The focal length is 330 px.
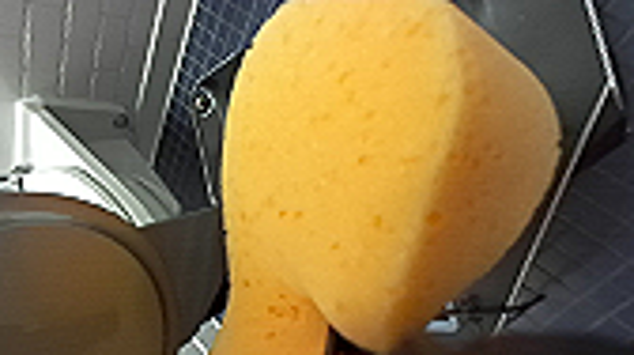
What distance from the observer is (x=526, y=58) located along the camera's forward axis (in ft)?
1.202

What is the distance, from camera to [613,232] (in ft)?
1.949

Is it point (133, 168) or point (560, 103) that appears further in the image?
point (133, 168)

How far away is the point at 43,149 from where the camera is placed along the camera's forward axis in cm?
83.2

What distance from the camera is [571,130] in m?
0.352

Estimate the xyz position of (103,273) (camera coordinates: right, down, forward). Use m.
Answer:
(-0.089, 0.041, 0.143)

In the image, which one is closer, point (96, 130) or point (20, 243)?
point (20, 243)

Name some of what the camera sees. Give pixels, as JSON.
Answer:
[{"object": "sponge", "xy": [379, 171]}]

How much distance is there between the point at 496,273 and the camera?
406 mm

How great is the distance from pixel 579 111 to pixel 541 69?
5.9cm

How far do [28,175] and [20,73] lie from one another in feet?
0.826

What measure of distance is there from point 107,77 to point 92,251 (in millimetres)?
985

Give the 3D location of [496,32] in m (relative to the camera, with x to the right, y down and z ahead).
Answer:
(0.217, -0.171, 0.377)

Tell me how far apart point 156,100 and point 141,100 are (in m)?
0.051

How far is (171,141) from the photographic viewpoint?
1.190 m

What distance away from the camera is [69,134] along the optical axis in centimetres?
78.8

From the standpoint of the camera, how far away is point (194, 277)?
0.667ft

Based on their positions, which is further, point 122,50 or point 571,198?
point 122,50
